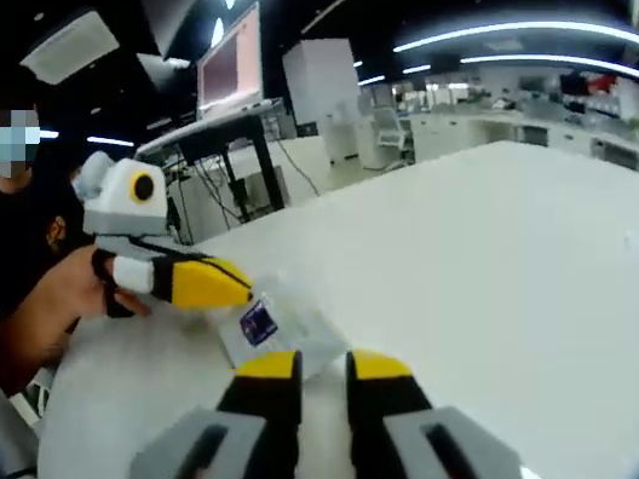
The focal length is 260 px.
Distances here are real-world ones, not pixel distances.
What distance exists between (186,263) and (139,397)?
111mm

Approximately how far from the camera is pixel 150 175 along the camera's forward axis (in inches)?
7.30

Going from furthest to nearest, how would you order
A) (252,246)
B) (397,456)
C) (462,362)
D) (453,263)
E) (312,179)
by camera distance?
(312,179)
(252,246)
(453,263)
(462,362)
(397,456)

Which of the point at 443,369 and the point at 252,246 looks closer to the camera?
the point at 443,369

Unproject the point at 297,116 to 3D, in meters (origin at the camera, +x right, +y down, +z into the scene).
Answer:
(-0.450, -2.439, 4.636)

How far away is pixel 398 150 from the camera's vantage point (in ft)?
10.405

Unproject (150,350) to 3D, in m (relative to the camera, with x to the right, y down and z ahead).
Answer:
(-0.144, 0.093, 0.167)

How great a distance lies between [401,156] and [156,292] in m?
3.496

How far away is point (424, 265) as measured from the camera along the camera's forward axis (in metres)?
0.197

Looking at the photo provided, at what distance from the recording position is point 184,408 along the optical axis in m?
0.116

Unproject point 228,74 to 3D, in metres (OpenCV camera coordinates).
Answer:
(-0.212, -0.383, 0.473)

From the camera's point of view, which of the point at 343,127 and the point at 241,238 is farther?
the point at 343,127

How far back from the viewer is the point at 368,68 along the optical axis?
15.034 feet

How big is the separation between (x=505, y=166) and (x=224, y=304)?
1.764ft

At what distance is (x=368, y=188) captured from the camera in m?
0.407

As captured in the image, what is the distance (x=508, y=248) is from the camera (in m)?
0.185

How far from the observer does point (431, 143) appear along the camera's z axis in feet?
7.913

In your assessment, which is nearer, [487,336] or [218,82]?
[487,336]

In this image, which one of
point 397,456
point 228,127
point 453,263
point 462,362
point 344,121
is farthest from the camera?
point 344,121

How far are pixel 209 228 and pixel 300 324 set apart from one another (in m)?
1.679

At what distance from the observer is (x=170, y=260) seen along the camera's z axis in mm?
141

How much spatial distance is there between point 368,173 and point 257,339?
3610mm

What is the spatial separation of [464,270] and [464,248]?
3.3 cm
